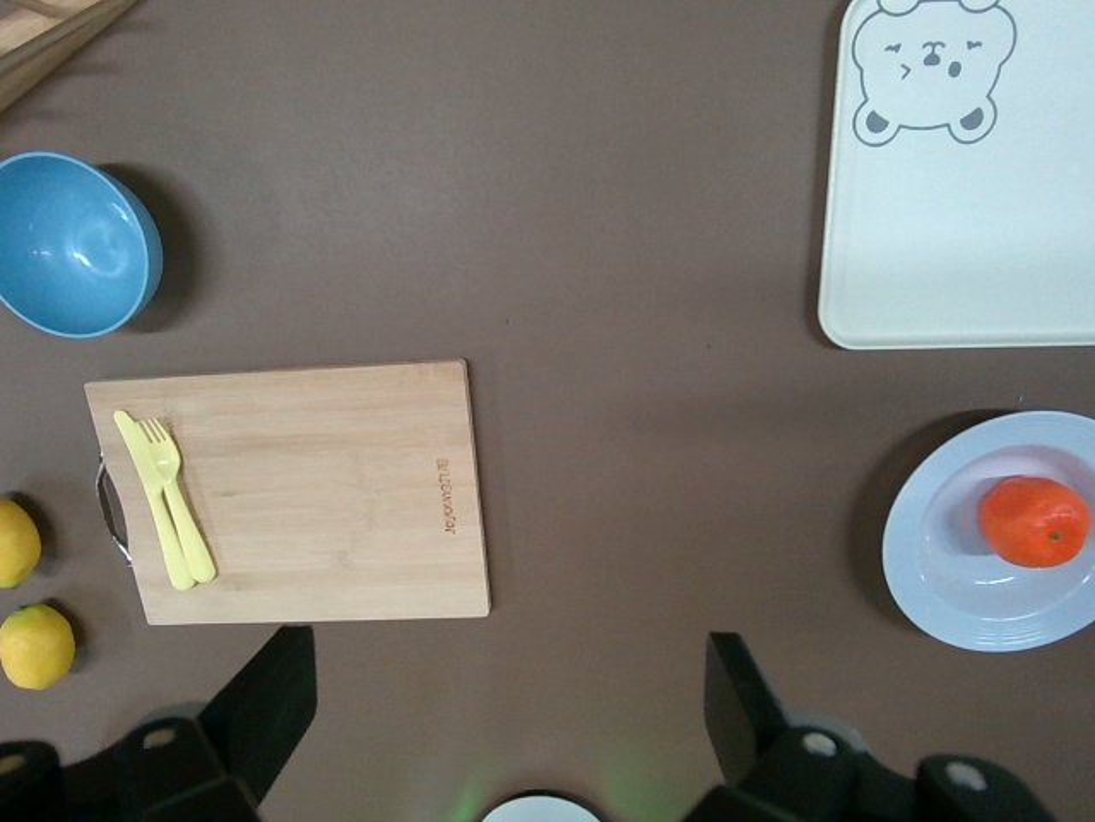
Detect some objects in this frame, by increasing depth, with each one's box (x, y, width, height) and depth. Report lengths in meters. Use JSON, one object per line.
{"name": "white bear tray", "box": [820, 0, 275, 349], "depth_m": 0.510}
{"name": "blue bowl", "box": [0, 152, 163, 185], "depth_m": 0.538}
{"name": "yellow fork", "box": [139, 420, 78, 162], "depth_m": 0.573}
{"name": "white plate", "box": [883, 411, 212, 241], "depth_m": 0.577}
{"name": "wooden cutting board", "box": [86, 361, 403, 264], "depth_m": 0.584}
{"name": "yellow lemon", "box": [0, 498, 41, 91], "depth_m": 0.585}
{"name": "yellow knife", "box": [115, 411, 80, 180], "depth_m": 0.601}
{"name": "yellow lemon", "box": [0, 603, 75, 87], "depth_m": 0.610}

